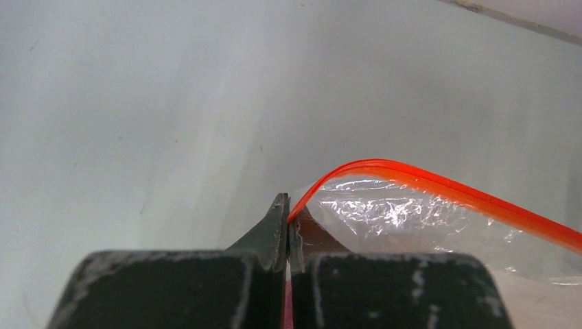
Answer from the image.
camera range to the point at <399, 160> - 28.9 cm
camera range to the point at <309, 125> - 28.2 cm
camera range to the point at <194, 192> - 26.0 cm
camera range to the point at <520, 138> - 30.8 cm
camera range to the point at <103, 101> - 26.1 cm
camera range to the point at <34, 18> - 26.3 cm
